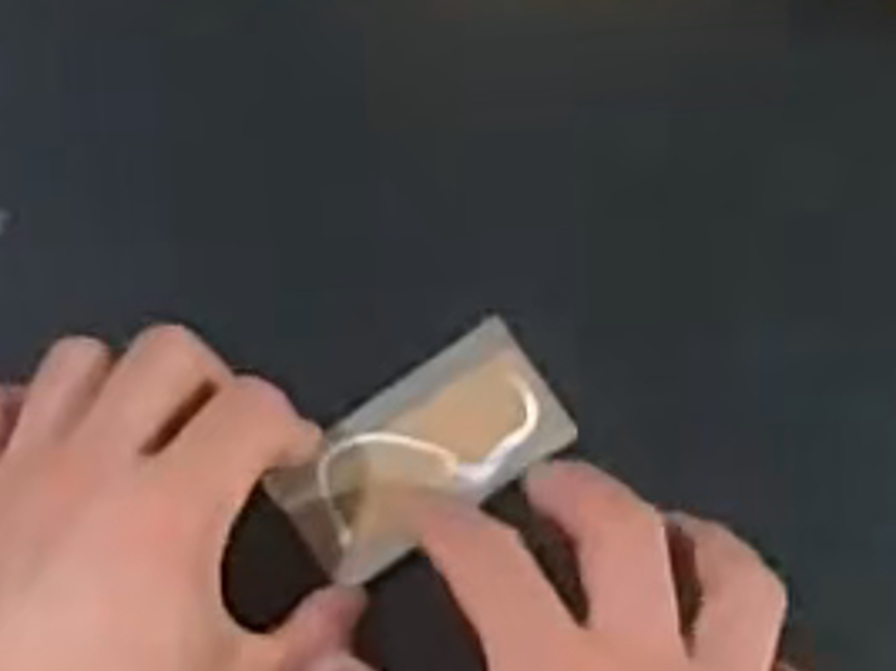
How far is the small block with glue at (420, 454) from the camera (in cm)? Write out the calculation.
Opposite edges: (302, 540), (543, 375)
Real span ~ 8.1 cm
Span in the image = sqrt((543 - 302)**2 + (540 - 375)**2) = 292 px
Focal length ~ 1880 px
Distance from the camera = focal length * real span / span in the image = 1880 * 8.1 / 292 = 52.2 cm
